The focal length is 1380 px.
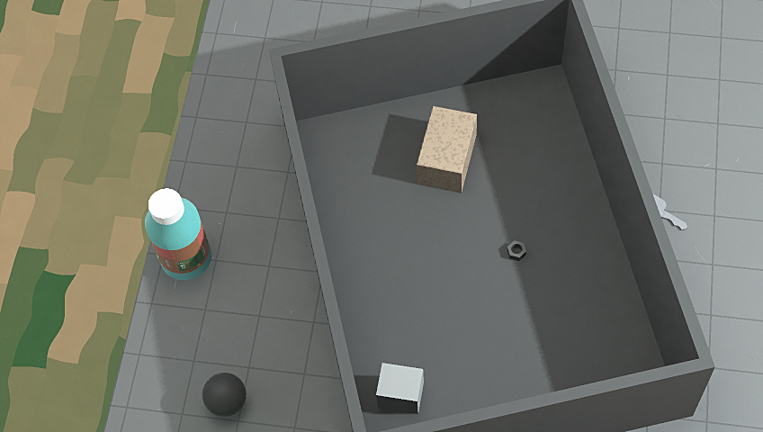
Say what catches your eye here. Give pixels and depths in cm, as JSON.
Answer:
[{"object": "box", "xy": [446, 149], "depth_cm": 132.3}, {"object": "nut", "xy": [518, 246], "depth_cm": 131.1}]

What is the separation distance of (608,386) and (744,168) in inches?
13.24

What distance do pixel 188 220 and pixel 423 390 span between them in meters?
0.264

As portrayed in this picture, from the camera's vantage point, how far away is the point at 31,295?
224.3cm

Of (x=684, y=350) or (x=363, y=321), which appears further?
(x=363, y=321)

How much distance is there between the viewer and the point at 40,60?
2459 millimetres

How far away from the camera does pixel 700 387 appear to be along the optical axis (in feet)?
3.824

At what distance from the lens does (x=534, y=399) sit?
112.2 cm

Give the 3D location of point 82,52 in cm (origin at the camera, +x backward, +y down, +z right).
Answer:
(-246.2, -29.2, -53.5)

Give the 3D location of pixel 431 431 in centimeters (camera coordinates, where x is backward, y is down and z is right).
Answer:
(-111.3, 17.4, 4.0)

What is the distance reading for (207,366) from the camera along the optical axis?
1.278m

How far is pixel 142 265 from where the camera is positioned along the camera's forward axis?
226.0cm

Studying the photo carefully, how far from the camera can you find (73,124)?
2393mm

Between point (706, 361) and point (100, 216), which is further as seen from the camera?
point (100, 216)

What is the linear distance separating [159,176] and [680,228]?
1217 millimetres

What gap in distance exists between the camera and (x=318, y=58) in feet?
4.290

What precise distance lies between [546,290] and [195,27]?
4.407ft

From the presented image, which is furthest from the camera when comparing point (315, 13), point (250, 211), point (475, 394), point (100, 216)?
point (100, 216)
